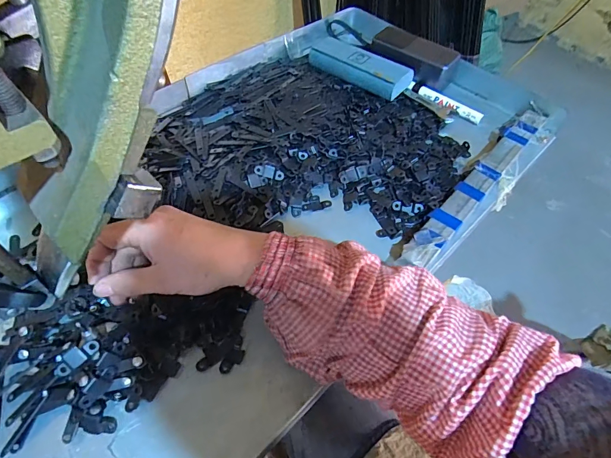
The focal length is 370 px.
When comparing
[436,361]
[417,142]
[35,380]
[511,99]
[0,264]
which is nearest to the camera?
[0,264]

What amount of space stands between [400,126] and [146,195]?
40.5cm

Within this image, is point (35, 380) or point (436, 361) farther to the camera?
point (35, 380)

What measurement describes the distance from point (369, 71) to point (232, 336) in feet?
1.35

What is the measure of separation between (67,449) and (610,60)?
277.9cm

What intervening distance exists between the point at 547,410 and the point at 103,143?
11.65 inches

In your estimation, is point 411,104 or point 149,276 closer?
point 149,276

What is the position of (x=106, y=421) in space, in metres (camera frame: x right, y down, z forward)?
(-0.156, 0.152, 0.296)

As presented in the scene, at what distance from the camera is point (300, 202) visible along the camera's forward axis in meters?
0.43

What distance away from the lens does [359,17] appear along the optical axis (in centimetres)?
64.2

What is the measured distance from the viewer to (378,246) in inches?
16.00

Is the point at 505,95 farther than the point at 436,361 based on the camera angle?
Yes

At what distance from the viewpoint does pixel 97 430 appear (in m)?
0.29

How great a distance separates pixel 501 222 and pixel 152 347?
1.77 m

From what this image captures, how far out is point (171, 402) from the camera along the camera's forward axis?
30.8cm

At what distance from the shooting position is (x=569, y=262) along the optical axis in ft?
5.29

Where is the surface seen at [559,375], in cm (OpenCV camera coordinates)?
(17.3, 10.0, 25.2)

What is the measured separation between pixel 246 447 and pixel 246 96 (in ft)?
1.40

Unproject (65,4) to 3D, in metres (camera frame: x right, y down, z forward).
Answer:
(-0.094, -0.089, 0.148)

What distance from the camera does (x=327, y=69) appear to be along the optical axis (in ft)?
1.90

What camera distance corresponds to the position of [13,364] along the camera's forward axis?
0.32 meters

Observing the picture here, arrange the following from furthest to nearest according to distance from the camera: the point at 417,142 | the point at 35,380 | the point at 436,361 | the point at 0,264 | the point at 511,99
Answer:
the point at 511,99
the point at 417,142
the point at 35,380
the point at 436,361
the point at 0,264

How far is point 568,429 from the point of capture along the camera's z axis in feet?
0.73
